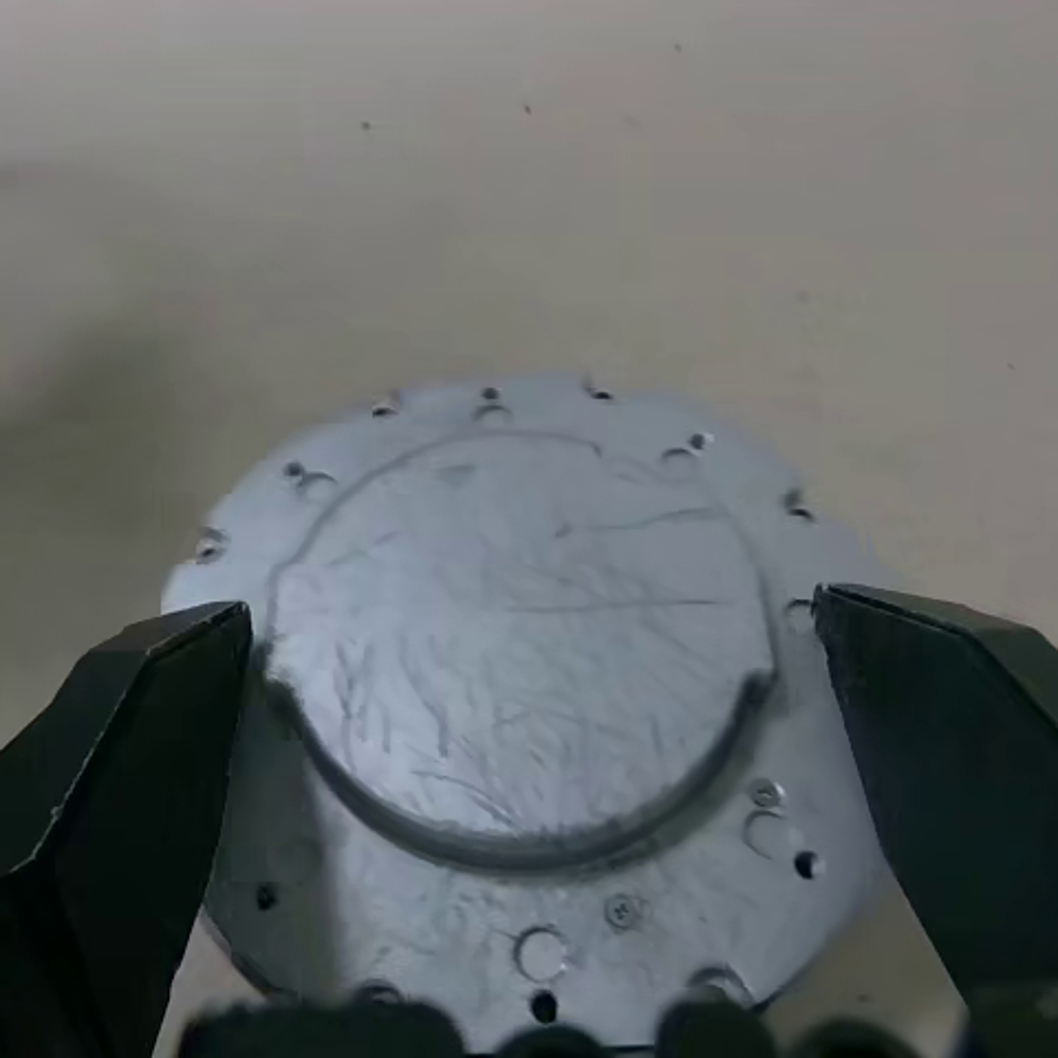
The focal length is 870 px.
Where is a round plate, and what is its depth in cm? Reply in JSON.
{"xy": [543, 759], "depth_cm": 8.7}
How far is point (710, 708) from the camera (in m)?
0.09
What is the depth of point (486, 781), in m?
0.09
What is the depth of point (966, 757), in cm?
7.2
